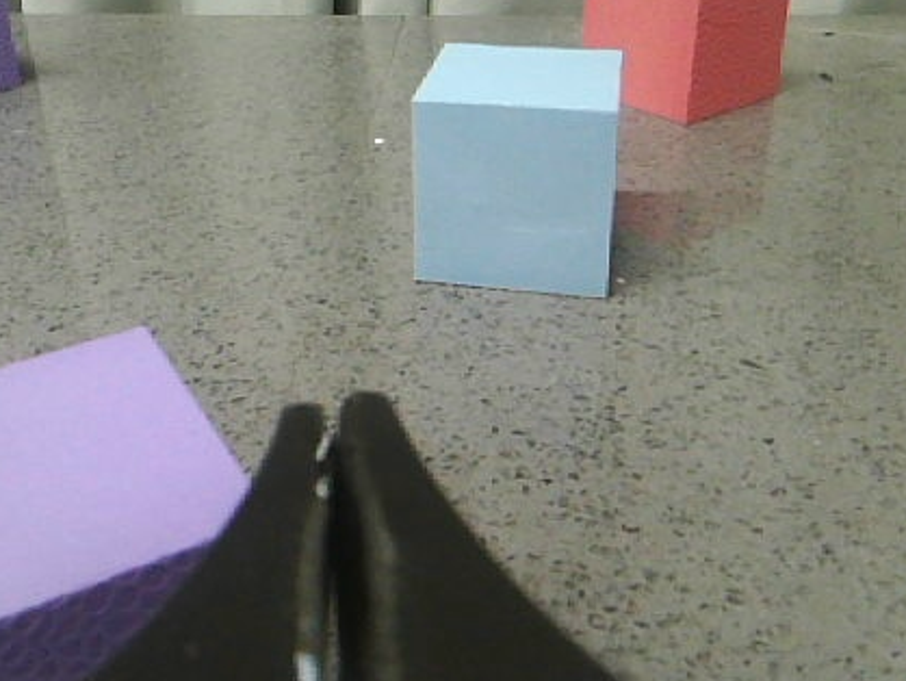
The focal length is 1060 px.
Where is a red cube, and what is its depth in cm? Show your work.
Pixel: (690, 29)
Opposite edges: (584, 23), (785, 43)
Span in the image = sqrt((785 - 584)**2 + (43 - 23)**2) = 202 px
True span ~ 8.5 cm
Depth = focal length * true span / span in the image = 1060 * 8.5 / 202 = 44.6 cm
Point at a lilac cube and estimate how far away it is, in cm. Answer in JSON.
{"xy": [5, 525], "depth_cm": 15.5}
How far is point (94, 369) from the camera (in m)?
0.190
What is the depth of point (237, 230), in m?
0.373
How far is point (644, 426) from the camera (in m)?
0.265
